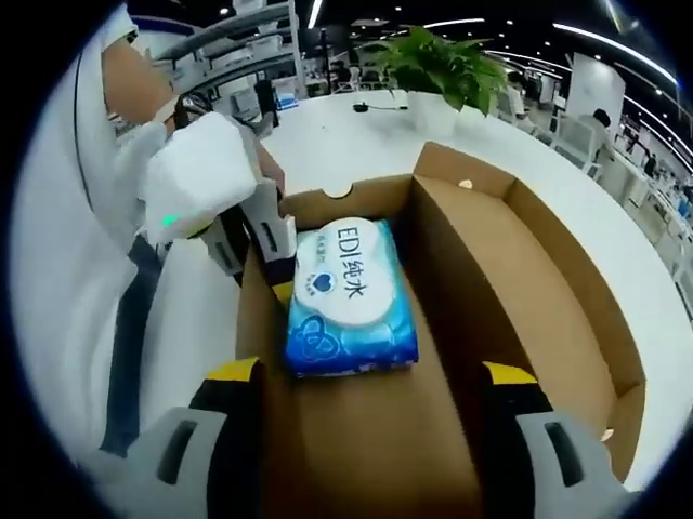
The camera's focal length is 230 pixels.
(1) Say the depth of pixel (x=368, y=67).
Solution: About 3.577 meters.
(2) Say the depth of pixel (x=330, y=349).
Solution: About 0.146 meters.
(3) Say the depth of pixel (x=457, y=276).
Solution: About 0.159 meters.
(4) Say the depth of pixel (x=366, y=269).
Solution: About 0.173 meters.
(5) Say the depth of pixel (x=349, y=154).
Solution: About 0.469 meters.
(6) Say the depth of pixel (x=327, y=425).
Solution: About 0.149 meters.
